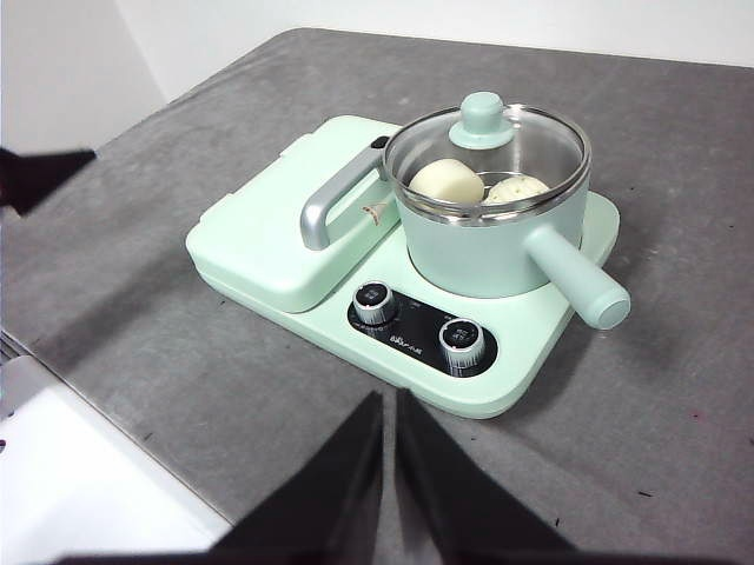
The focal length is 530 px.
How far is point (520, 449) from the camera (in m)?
0.400
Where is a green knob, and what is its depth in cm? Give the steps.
Location: (482, 118)
Edge pixels: (481, 92), (481, 148)
Span in the image = 148 - 92 = 56 px
Real span ≈ 4.3 cm
Depth = focal length * real span / span in the image = 530 * 4.3 / 56 = 40.7 cm
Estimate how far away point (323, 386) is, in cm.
47.3
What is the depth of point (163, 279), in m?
0.622
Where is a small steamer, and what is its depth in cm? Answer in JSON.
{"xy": [489, 243], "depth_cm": 38.8}
